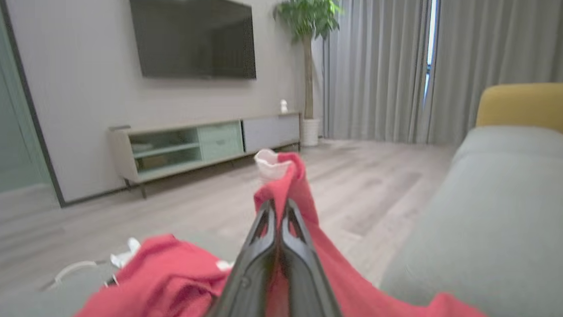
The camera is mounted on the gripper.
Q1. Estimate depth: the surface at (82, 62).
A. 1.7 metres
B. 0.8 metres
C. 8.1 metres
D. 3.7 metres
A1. A

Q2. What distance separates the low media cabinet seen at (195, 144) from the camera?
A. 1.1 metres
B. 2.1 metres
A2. B

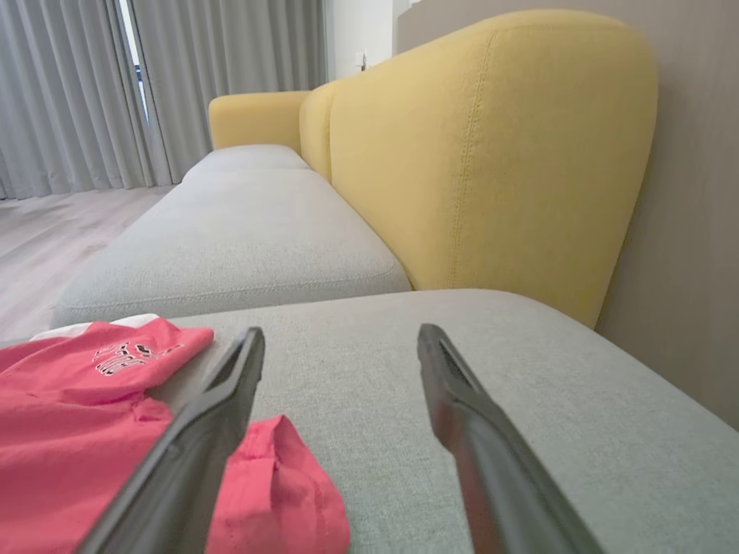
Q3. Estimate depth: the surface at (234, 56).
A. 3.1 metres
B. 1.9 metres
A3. A

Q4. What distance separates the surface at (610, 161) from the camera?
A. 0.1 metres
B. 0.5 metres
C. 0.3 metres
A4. B

